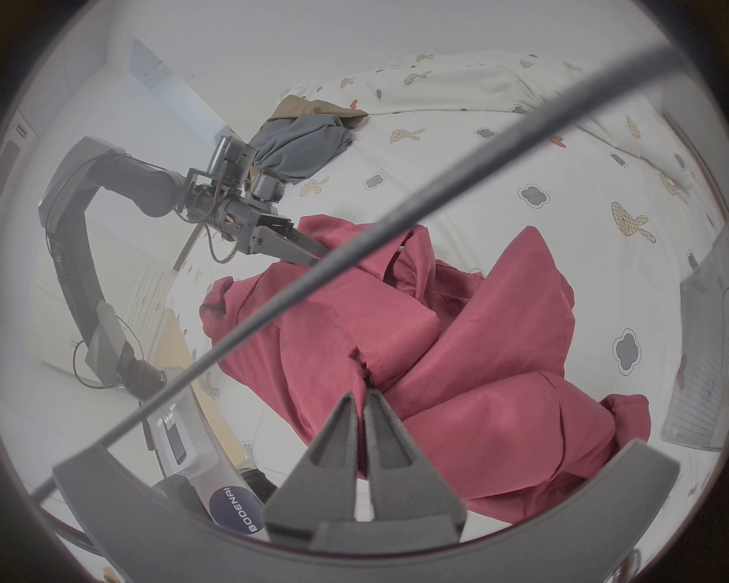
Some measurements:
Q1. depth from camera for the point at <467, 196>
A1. Looks like 250 millimetres.

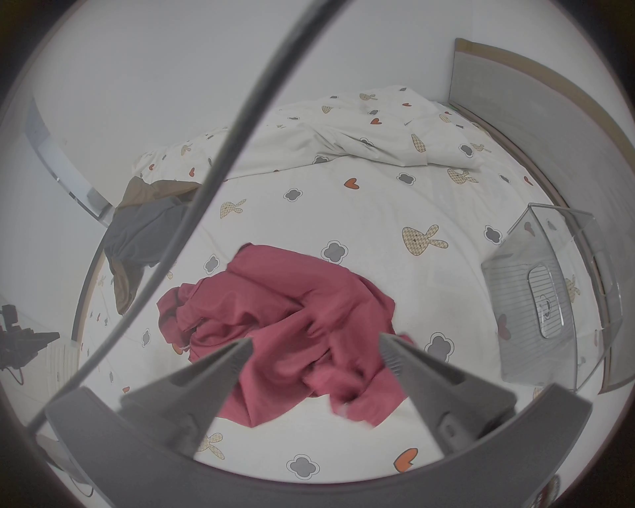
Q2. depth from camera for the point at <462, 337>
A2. Looks like 192 millimetres.

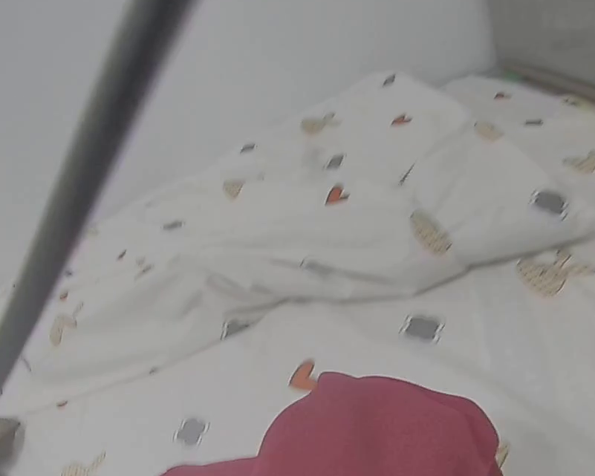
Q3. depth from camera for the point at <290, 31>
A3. Looks like 881 millimetres.

